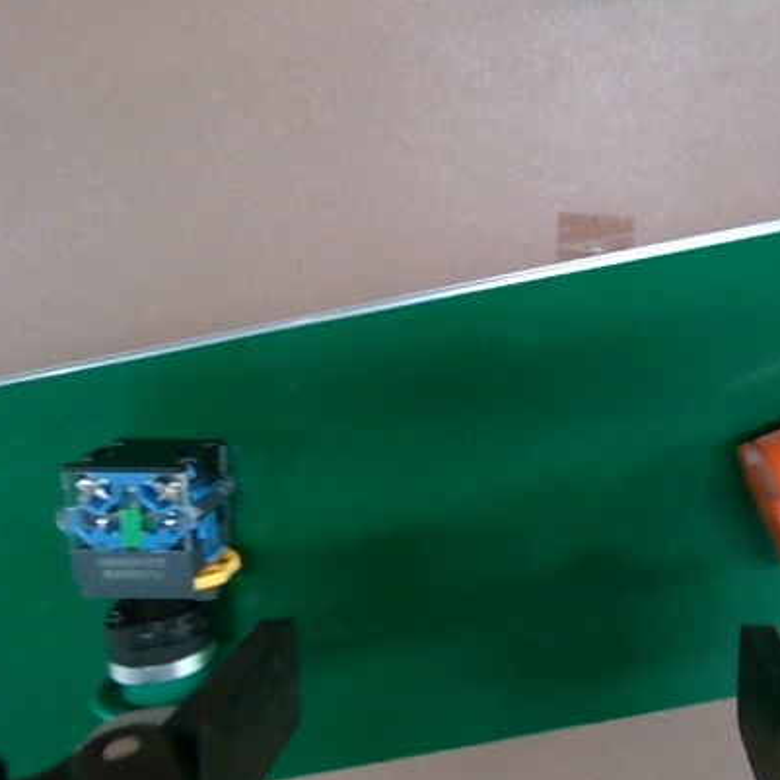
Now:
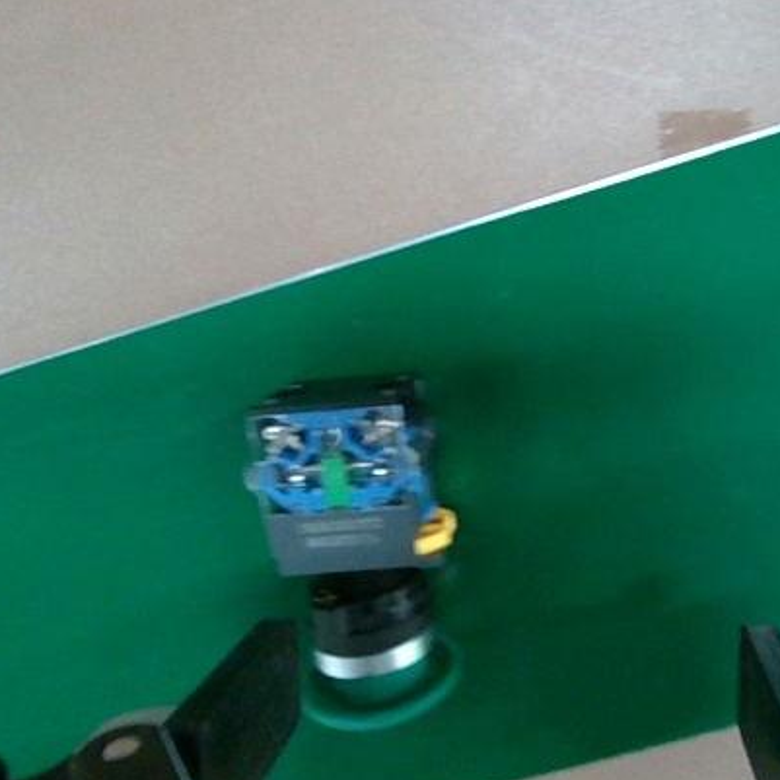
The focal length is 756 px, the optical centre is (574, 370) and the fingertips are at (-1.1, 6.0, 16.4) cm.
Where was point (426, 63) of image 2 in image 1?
[360, 151]
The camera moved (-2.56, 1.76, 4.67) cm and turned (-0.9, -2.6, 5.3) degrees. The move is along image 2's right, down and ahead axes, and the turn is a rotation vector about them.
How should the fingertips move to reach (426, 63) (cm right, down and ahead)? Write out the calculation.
Same point in image 1: (360, 151)
Lens distortion: small
Corrected for the turn = (360, 151) rotated by (0.9, 2.6, -5.3) degrees = (376, 160)
Shift in y = 160 - 63 = 97 px
Pixels from centre = 160 - 370 = -210 px
Depth = (focal length * move down - pixels from centre * move ahead) / shift = (756 * 1.76 - (-210) * 4.67) / 97 = (1330.56 - (-980.7)) / 97 = 2311.26 / 97 = 23.8 cm
Right of the camera = (x - centre x) * depth / focal length = (426 - 574) * 23.8 / 756 = -4.7 cm
Down from the camera = (y - centre y) * depth / focal length = (63 - 370) * 23.8 / 756 = -9.7 cm
From the fingertips = (right, down, depth) - fingertips = (-4.7, -9.7, 23.8) - (-1.1, 6.0, 16.4) = (-3.6, -15.7, 7.4) cm
Is that point where the fingertips would close? no
